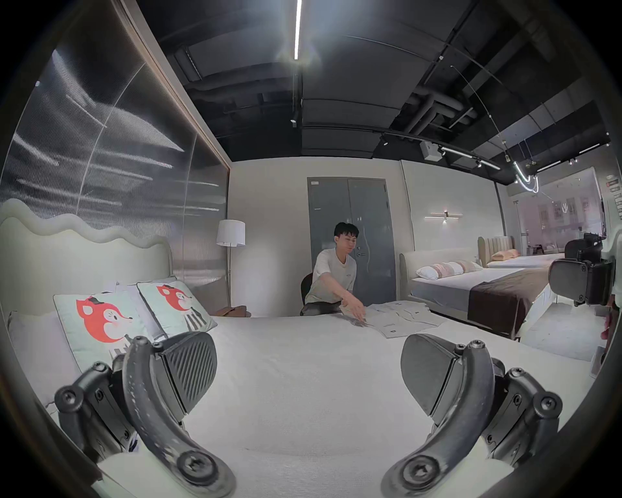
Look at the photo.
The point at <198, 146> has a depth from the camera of 5.8 ft.
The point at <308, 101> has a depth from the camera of 5.7 ft.
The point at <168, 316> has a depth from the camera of 2.3 ft.
